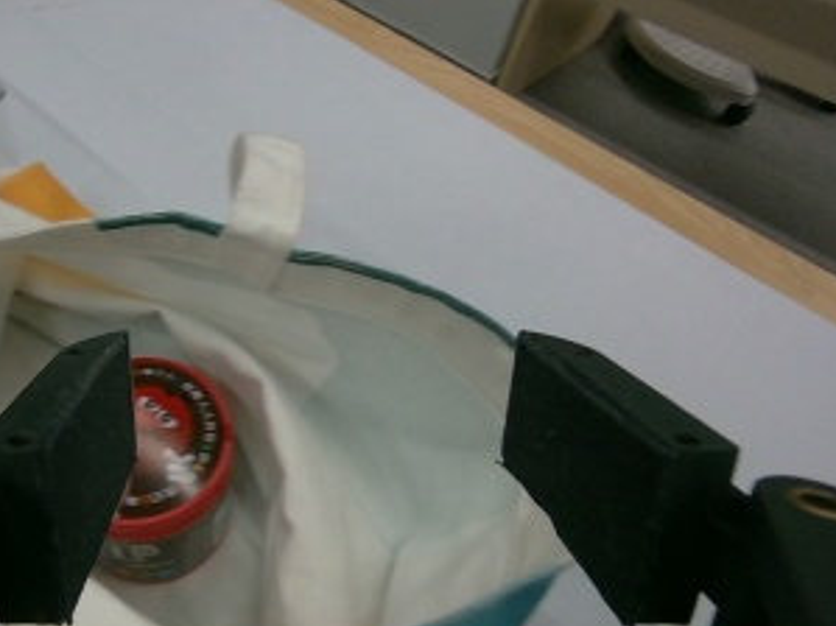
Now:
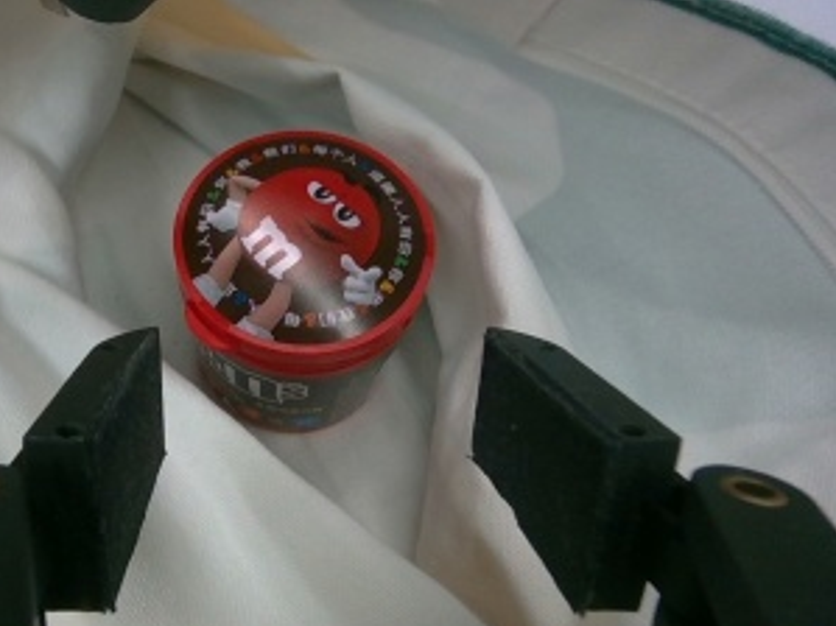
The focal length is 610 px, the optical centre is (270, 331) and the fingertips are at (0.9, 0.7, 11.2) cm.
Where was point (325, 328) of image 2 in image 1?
[158, 502]
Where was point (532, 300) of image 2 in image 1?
[306, 464]
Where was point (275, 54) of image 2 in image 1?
[115, 295]
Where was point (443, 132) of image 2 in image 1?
[235, 346]
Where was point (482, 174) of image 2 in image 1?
[262, 375]
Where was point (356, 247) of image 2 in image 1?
[175, 441]
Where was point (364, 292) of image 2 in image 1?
[182, 473]
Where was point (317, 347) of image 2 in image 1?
[152, 519]
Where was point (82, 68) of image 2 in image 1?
out of view
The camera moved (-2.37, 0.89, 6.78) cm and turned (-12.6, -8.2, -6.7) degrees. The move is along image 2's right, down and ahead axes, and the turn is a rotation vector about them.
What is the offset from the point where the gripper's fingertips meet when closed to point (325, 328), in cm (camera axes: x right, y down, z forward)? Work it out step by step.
Same point in image 1: (158, 502)
Lens distortion: small
With the camera's turn undone = (158, 502) rotated by (12.6, 8.2, 6.7) degrees = (238, 354)
Parallax in x = 238 - 325 = -87 px
Pixels from centre = 238 - 270 = -32 px
Depth = (focal length * move right - pixels from centre * move ahead) / parallax = (610 * (-2.37) - (-32) * 6.78) / (-87) = (-1445.7 - (-216.96)) / (-87) = -1228.74 / (-87) = 14.1 cm
Right of the camera = (x - centre x) * depth / focal length = (325 - 270) * 14.1 / 610 = 1.3 cm
Down from the camera = (y - centre y) * depth / focal length = (328 - 331) * 14.1 / 610 = -0.1 cm
Offset = (right, down, depth) - fingertips = (1.3, -0.1, 14.1) - (0.9, 0.7, 11.2) = (0.4, -0.8, 2.9) cm
Would the fingertips close on that exact spot? no
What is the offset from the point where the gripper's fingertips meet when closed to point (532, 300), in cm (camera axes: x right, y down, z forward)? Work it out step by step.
Same point in image 1: (306, 464)
Lens distortion: small
With the camera's turn undone = (306, 464) rotated by (12.6, 8.2, 6.7) degrees = (385, 337)
Parallax in x = 385 - 532 = -147 px
Pixels from centre = 385 - 270 = 115 px
Depth = (focal length * move right - pixels from centre * move ahead) / parallax = (610 * (-2.37) - 115 * 6.78) / (-147) = (-1445.7 - 779.7) / (-147) = -2225.4 / (-147) = 15.1 cm
Right of the camera = (x - centre x) * depth / focal length = (532 - 270) * 15.1 / 610 = 6.5 cm
Down from the camera = (y - centre y) * depth / focal length = (300 - 331) * 15.1 / 610 = -0.8 cm
Offset = (right, down, depth) - fingertips = (6.5, -0.8, 15.1) - (0.9, 0.7, 11.2) = (5.6, -1.5, 3.9) cm
Would the fingertips close on that exact spot? no
